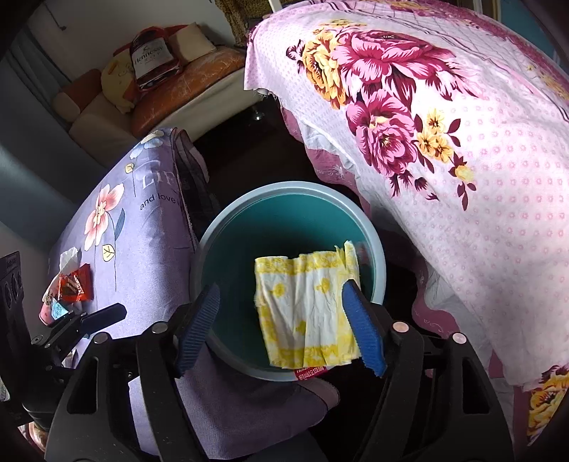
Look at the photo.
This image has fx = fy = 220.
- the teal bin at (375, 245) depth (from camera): 210 mm
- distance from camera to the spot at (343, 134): 318 mm
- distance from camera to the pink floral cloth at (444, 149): 156 mm
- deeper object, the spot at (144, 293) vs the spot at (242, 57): The spot at (242, 57)
